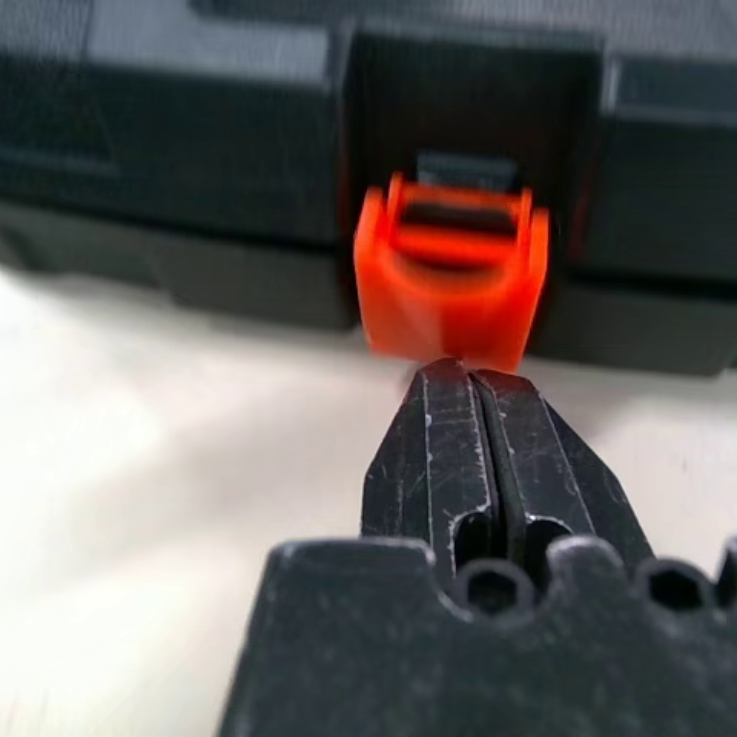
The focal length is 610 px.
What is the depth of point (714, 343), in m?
0.11
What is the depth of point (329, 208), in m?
0.09
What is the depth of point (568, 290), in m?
0.10
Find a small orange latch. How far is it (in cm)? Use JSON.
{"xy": [450, 260], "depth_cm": 8.9}
